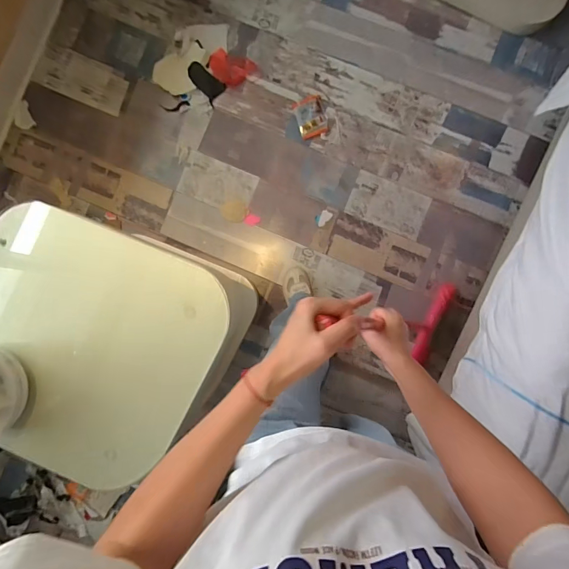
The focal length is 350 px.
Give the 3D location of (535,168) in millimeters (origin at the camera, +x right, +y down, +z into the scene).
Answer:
(854, -394, 1185)

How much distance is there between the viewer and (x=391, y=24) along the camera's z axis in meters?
1.17

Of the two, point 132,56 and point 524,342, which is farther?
point 132,56

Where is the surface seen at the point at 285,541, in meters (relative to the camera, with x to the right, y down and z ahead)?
(0.001, 0.156, 0.211)

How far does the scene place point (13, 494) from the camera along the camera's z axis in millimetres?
1314

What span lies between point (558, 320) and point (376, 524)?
30.13 inches

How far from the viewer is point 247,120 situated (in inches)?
48.94

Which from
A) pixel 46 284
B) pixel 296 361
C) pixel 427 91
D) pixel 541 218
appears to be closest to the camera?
pixel 296 361

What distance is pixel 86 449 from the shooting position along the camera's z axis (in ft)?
2.54

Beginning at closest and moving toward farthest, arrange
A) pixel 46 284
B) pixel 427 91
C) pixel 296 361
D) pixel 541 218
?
pixel 296 361, pixel 46 284, pixel 541 218, pixel 427 91

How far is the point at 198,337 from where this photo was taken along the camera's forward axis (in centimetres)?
77.1

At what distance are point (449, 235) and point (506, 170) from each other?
11.39 inches

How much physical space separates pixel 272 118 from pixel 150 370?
943 mm

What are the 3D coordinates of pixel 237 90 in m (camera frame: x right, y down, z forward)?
(-0.169, -0.694, 1.246)

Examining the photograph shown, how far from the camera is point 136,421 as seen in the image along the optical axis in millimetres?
788

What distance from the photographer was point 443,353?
123.2 cm

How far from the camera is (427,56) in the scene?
1215 millimetres

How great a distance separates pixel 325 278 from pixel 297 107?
0.62 meters

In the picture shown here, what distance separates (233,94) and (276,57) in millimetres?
198

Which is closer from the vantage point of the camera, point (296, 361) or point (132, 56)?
point (296, 361)

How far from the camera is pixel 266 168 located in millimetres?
1257

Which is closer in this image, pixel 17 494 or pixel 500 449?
pixel 500 449

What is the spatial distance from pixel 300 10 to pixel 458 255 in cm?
102.9
